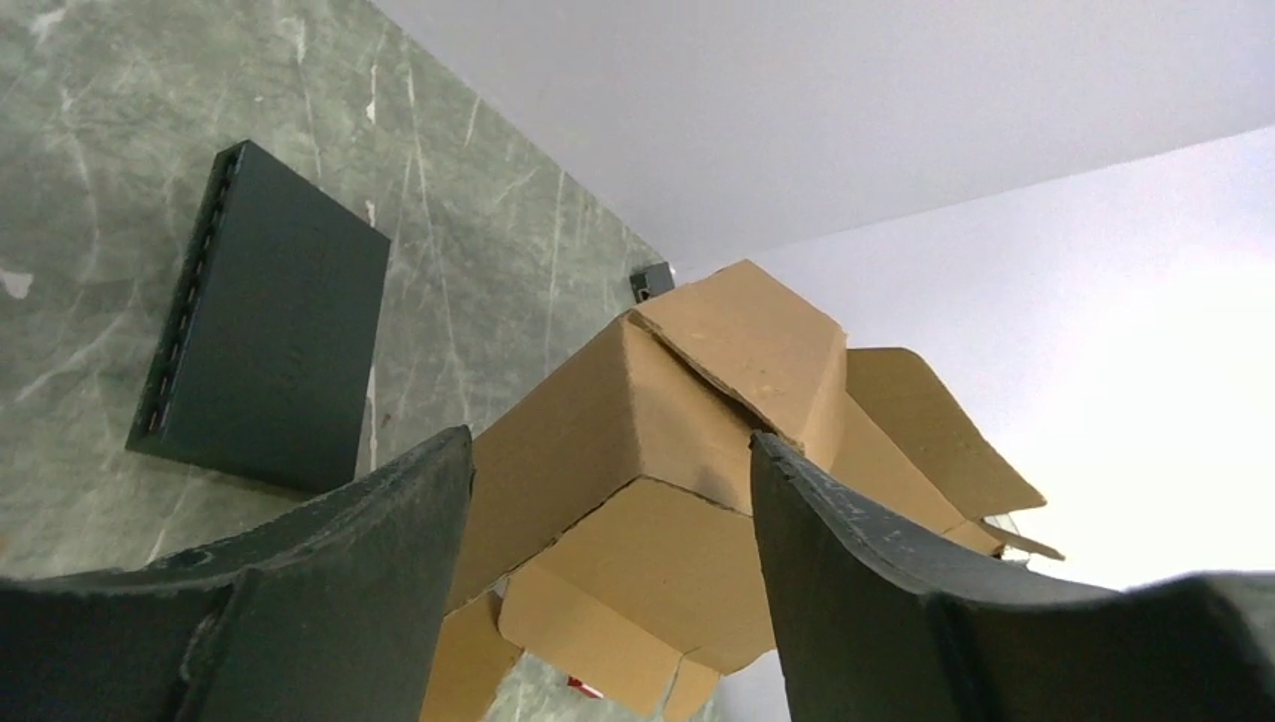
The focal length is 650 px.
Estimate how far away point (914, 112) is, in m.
0.685
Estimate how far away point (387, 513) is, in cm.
9.7
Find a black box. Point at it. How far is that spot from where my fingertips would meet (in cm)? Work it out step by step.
Where the fingertips would meet: pixel (609, 441), depth ≈ 14.9 cm
Black box: pixel (250, 409), depth ≈ 30.0 cm
Forward = object depth - fingertip depth = 30.0 - 14.9 = 15.1 cm
Right of the fingertips ≈ -17.3 cm
Down from the fingertips ≈ 0.3 cm
Straight-line distance = √(forward² + right² + down²) = √(15.1² + (-17.3)² + 0.3²) = 23.0 cm
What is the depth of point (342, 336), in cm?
35.7
